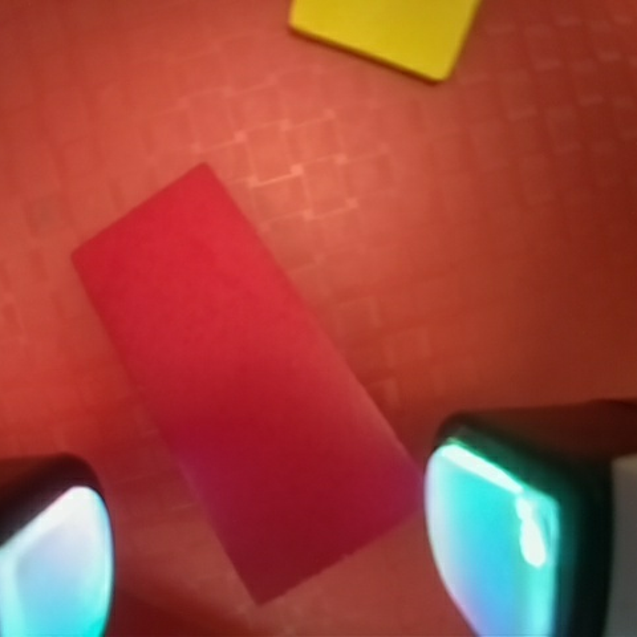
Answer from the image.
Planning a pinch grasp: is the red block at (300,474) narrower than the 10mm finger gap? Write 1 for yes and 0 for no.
0
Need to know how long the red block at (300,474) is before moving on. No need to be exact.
70mm.
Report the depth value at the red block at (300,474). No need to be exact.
75mm.
